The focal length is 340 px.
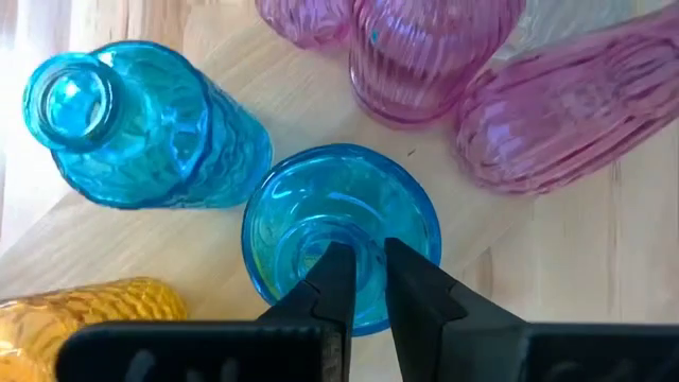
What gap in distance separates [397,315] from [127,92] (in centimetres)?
10.5

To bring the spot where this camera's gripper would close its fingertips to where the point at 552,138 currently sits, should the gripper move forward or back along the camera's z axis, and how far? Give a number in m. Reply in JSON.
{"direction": "forward", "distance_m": 0.037}

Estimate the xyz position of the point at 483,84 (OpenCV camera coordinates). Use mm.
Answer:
(65, -50, 157)

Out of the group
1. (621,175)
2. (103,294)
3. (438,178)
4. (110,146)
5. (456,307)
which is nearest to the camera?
(456,307)

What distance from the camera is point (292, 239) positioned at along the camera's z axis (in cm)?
11.0

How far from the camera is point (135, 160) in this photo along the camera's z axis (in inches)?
4.43

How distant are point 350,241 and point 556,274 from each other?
19.6cm

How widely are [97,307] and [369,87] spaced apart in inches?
5.95

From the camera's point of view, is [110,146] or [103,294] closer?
[110,146]

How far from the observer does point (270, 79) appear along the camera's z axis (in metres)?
0.205

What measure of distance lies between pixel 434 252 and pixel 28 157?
0.309 metres

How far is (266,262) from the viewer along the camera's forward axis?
112 millimetres

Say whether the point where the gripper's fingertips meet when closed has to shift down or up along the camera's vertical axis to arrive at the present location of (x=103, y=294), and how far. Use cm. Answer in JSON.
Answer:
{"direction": "down", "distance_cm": 2.6}

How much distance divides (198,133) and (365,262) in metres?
0.072

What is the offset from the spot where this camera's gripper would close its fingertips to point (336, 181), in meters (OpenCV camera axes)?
(-0.012, -0.023, 0.003)

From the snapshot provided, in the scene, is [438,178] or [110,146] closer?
[110,146]

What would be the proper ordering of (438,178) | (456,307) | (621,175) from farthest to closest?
(621,175), (438,178), (456,307)

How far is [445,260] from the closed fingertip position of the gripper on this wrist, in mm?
101

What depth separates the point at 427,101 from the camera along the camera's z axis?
5.95 inches

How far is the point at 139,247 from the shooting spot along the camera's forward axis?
20.5cm

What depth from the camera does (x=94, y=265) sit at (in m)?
0.207

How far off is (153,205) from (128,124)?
0.103ft

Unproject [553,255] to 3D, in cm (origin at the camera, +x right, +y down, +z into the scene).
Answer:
(14.5, 4.2, 23.4)

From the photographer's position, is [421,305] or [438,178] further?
[438,178]

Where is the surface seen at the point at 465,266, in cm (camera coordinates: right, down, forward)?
(7.0, 4.2, 19.5)

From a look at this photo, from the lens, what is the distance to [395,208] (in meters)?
0.113

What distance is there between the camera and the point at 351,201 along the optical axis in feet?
0.365
